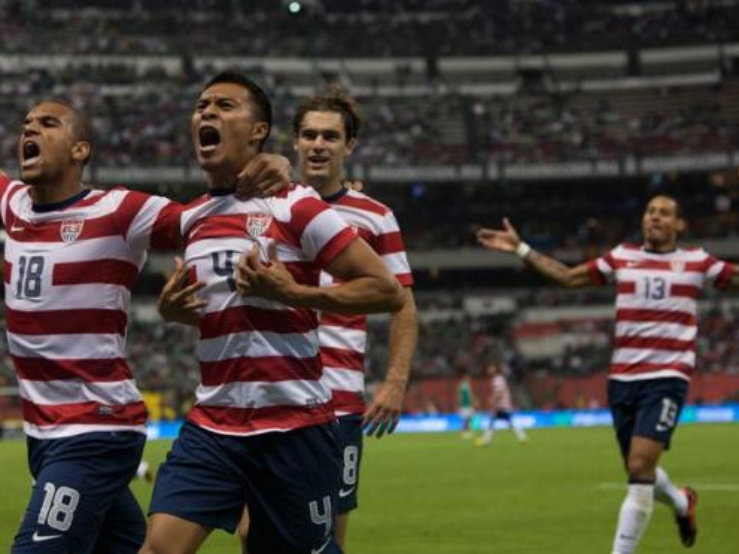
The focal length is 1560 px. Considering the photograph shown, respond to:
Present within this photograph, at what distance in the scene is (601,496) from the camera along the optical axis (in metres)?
20.9

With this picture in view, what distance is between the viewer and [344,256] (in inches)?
272

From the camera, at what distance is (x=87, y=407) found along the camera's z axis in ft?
24.9

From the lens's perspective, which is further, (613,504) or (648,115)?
(648,115)

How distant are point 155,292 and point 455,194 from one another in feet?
53.0

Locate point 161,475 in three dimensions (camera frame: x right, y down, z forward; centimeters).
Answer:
(-95, 91, 710)

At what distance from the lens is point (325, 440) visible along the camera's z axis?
714cm

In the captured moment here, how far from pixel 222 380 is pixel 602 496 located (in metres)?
14.5

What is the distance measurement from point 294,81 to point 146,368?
22613 millimetres

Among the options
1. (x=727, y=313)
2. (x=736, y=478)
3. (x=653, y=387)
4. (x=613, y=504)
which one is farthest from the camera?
(x=727, y=313)

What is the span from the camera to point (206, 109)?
7.15 metres

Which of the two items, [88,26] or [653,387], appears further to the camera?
[88,26]

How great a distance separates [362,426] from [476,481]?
16416mm

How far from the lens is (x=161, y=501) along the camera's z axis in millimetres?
6980

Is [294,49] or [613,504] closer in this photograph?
[613,504]

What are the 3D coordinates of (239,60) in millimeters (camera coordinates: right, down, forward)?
(-6514, -10831, 77970)

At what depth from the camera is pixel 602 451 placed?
3309 cm

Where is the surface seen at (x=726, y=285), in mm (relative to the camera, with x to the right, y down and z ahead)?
(3354, 77, 14688)

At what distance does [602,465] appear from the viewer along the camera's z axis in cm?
2808

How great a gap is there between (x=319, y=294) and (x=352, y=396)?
9.62ft

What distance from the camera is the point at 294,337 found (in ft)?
23.0

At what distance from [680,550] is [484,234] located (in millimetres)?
3619

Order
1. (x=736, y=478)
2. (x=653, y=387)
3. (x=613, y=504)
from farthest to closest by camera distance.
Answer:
1. (x=736, y=478)
2. (x=613, y=504)
3. (x=653, y=387)
